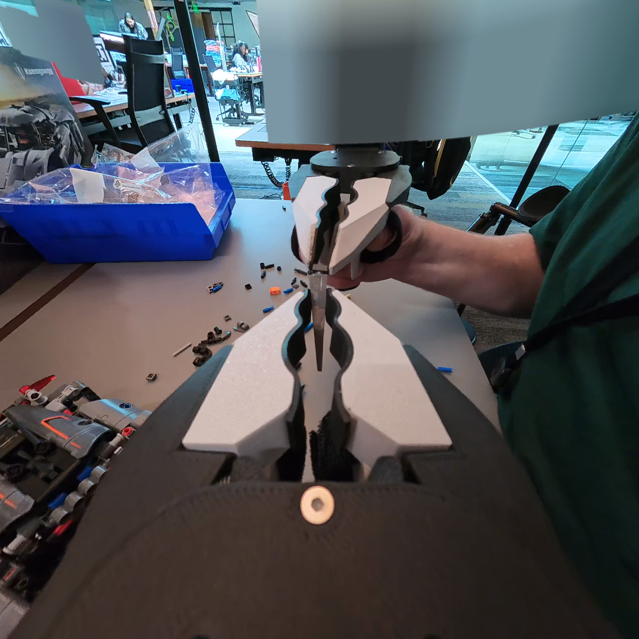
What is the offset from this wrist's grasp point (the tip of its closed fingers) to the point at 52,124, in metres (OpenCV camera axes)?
(-0.473, -0.330, 0.323)

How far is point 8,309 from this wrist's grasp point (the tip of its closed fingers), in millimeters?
480

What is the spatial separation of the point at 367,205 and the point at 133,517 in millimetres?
170

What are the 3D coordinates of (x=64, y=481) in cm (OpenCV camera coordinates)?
(-15.6, 9.9, 16.4)

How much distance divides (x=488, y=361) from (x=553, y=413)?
7.58 inches

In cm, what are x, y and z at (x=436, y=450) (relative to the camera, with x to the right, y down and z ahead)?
(2.7, 3.0, 6.2)

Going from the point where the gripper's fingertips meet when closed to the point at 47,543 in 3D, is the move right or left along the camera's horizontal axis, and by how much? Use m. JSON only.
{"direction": "left", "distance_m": 0.159}

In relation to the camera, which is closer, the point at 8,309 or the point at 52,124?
the point at 8,309

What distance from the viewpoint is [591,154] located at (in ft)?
10.22

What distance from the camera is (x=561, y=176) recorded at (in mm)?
3030

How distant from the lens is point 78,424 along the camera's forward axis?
0.20 meters

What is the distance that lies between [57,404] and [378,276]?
31.4 cm

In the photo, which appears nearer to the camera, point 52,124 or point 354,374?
point 354,374

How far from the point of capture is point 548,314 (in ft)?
0.83

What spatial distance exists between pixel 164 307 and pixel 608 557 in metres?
0.48

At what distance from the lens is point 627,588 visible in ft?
0.53

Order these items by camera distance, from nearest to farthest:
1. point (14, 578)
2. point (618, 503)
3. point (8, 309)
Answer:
point (14, 578) → point (618, 503) → point (8, 309)

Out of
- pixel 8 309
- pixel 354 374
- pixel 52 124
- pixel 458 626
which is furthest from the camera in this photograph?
pixel 52 124

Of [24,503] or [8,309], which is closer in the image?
[24,503]

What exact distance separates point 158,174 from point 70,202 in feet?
0.47

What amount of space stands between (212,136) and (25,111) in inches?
42.54

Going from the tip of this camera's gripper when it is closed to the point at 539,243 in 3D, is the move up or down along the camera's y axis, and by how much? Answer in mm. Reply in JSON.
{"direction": "up", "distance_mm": 78}

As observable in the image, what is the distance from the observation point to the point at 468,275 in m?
0.33

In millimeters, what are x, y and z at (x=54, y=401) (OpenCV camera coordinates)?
(-222, 68, 224)

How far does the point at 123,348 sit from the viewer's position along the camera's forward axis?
32.2 centimetres

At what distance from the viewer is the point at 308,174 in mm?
210

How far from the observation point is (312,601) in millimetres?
39
